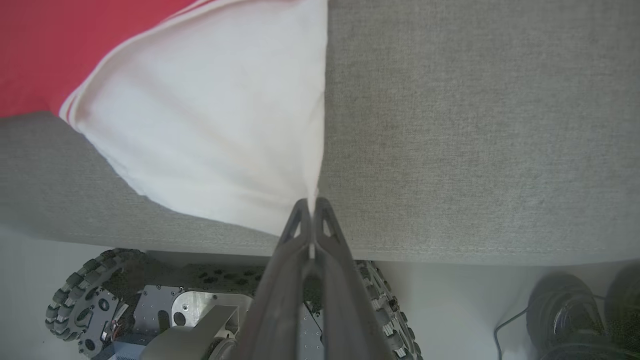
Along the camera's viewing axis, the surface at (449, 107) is 0.136 meters out.
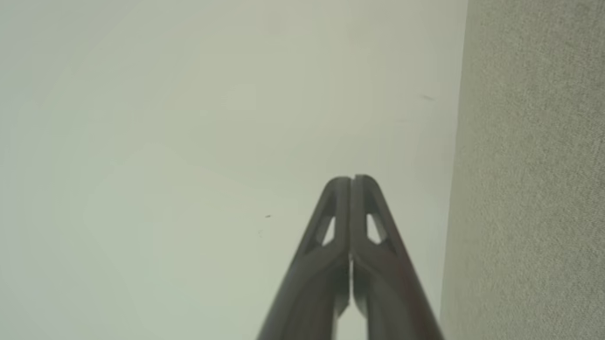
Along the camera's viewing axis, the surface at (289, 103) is 0.485 meters out.
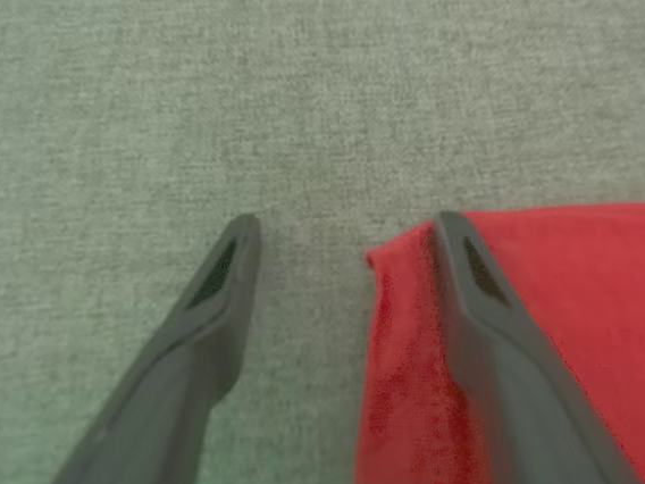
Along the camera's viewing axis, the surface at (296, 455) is 0.090 meters out.
